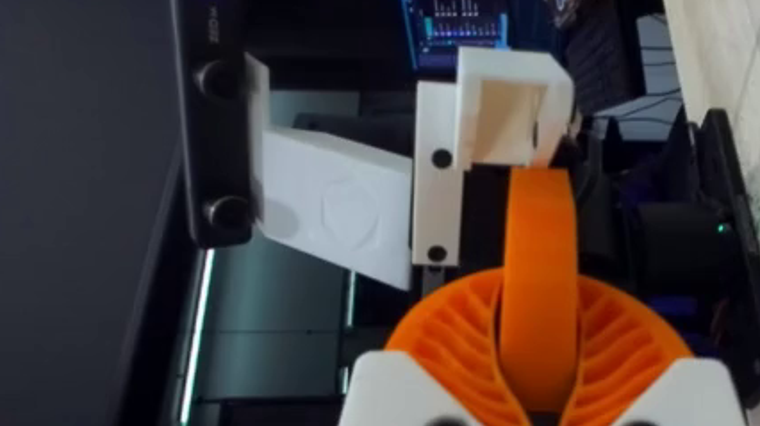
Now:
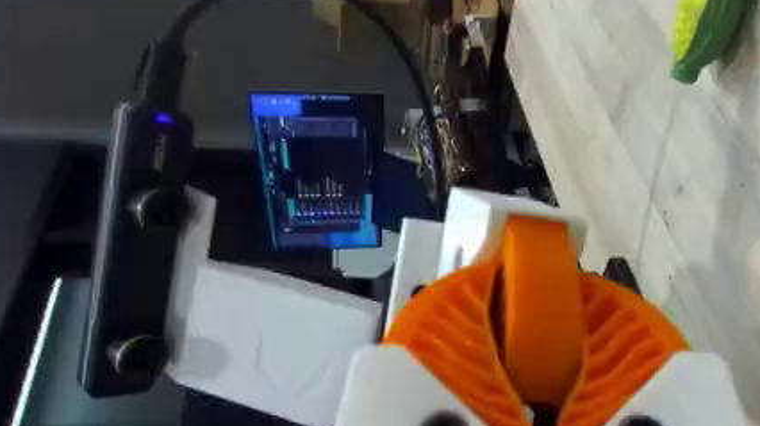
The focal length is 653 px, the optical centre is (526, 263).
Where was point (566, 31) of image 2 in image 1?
out of view
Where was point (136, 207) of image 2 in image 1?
[199, 78]
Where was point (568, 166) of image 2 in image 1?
out of view
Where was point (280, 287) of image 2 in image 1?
[333, 152]
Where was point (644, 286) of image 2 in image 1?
[740, 142]
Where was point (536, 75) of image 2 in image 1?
out of view
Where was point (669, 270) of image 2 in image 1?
out of view
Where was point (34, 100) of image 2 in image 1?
out of view
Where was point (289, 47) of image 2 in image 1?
out of view
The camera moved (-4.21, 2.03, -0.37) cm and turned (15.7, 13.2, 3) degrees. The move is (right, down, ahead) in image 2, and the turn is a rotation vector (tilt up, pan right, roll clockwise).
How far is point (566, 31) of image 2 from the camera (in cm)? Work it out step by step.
Match in image 1: out of view, so can't triangulate
Depth ≈ 53.3 cm
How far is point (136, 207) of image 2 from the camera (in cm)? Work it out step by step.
Match in image 1: (199, 78)
Lens distortion: small
Corrected for the turn = (199, 78) rotated by (-15.7, -13.2, -3) degrees = (-6, 272)
Shift in x = -6 − 136 = -142 px
Pixels from centre = -6 − 526 = -532 px
Depth = (focal length × move right − pixels from centre × move ahead) ÷ shift = (653 × (-4.21) − (-532) × (-0.37)) ÷ (-142) = (-2749.13 − 196.84) ÷ (-142) = -2945.97 ÷ (-142) = 20.7 cm
